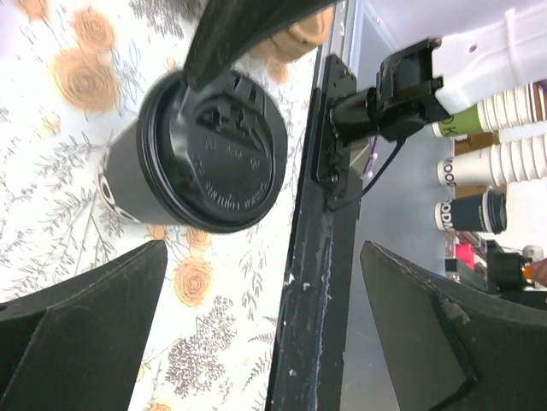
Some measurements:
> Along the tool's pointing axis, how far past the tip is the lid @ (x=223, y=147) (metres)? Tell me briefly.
0.047 m from the fingertips.
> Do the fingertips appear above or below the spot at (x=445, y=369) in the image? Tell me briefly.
The fingertips appear above the spot at (x=445, y=369) in the image.
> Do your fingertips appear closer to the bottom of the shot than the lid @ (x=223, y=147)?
Yes.
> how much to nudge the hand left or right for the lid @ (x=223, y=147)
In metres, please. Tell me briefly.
0.020 m to the left, approximately.
